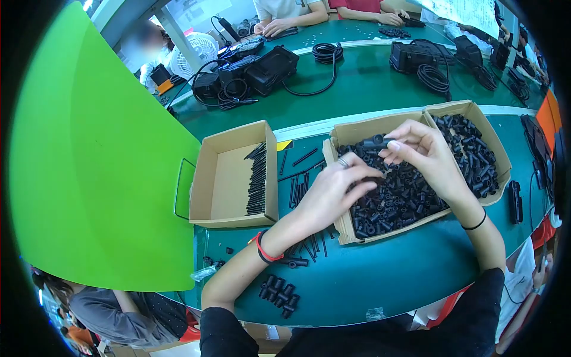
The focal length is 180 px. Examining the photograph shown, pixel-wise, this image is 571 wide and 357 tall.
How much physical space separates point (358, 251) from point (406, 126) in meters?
0.218

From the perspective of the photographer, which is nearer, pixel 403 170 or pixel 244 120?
pixel 403 170

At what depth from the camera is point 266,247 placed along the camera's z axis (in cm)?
24.1

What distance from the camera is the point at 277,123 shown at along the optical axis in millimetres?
643

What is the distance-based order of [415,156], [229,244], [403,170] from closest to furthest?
1. [415,156]
2. [403,170]
3. [229,244]

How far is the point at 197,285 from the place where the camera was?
0.326m

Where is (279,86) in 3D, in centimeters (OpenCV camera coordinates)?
(-3.1, -29.7, 56.5)

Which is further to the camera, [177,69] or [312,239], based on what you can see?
[177,69]

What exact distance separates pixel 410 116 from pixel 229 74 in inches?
20.07

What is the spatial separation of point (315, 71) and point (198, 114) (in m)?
0.581

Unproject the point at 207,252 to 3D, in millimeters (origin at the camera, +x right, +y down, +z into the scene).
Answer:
(-184, 176, 356)

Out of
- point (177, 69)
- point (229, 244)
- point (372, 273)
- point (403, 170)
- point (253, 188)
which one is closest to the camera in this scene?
point (372, 273)

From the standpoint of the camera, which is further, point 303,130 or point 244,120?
point 244,120

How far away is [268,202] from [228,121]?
1.567ft

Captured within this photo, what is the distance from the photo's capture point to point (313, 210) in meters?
0.236

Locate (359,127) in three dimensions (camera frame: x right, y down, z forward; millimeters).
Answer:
(131, -88, 316)

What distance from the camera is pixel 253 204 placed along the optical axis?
37.4 centimetres

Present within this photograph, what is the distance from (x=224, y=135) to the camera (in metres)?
0.456

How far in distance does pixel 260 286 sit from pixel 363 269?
190 millimetres

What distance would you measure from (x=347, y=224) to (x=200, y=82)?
71.2cm

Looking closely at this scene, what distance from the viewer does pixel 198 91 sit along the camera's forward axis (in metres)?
0.601

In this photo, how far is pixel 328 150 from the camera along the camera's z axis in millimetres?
328

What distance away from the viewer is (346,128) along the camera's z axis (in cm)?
32.4
